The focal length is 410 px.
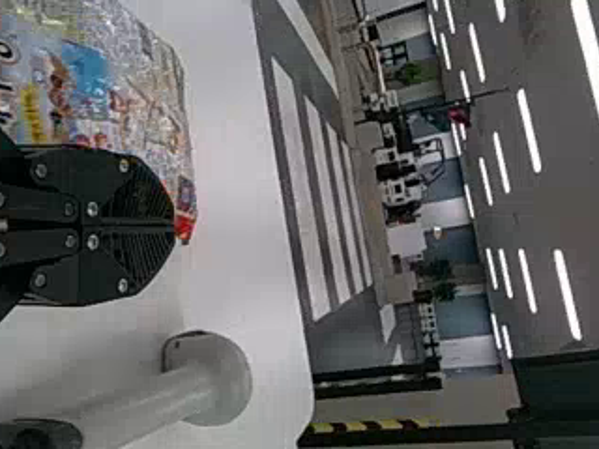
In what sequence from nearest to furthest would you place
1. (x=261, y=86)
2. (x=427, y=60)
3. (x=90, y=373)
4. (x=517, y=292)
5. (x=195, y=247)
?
(x=90, y=373)
(x=195, y=247)
(x=261, y=86)
(x=517, y=292)
(x=427, y=60)

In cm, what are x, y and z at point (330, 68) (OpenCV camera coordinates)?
(48.4, -246.8, 639.0)

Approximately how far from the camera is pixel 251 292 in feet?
1.653

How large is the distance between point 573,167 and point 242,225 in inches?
207.35

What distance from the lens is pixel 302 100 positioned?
4.209 metres

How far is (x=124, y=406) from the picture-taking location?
0.706 feet

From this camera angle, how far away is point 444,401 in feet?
7.896

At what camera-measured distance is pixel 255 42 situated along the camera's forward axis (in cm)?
69.0

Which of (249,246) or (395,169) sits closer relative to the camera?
(249,246)

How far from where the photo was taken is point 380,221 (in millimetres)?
7462

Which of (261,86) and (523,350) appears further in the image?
(523,350)

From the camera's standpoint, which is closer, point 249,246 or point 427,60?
point 249,246

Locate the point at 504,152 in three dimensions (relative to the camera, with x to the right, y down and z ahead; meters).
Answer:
(3.973, -1.401, 7.842)

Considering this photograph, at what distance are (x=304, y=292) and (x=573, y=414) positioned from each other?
199.5cm

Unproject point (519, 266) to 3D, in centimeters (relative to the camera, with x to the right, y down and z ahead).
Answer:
(454.3, 87.2, 836.3)

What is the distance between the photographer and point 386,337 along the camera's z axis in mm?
6665

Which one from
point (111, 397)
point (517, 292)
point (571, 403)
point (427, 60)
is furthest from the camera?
point (427, 60)

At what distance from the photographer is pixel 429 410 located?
232.0 cm

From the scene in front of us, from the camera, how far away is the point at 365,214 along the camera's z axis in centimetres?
695.7

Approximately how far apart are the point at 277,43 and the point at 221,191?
142.50 inches

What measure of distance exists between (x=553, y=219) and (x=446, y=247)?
9.229m

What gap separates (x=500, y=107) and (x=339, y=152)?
3695 mm

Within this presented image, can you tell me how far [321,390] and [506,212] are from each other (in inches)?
303.37
